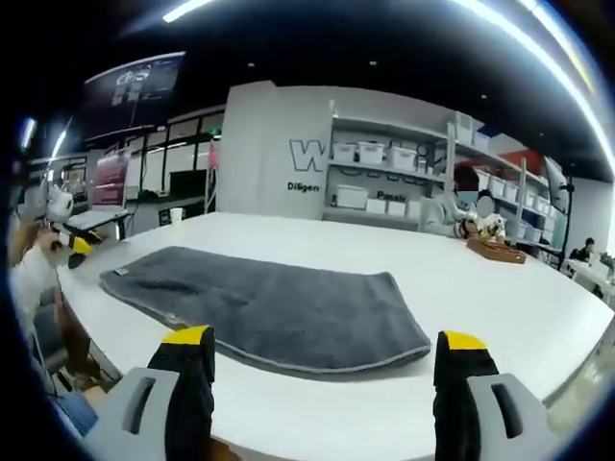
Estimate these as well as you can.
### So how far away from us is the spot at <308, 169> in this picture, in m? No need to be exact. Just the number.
2.8

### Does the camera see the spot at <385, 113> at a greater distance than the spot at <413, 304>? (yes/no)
yes

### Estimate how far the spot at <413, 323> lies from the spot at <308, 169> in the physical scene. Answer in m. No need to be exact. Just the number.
2.7

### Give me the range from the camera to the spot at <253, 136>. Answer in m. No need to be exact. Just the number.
2.6

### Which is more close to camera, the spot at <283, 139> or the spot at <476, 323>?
spot at <476, 323>

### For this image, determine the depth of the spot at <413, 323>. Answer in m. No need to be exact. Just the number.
0.3

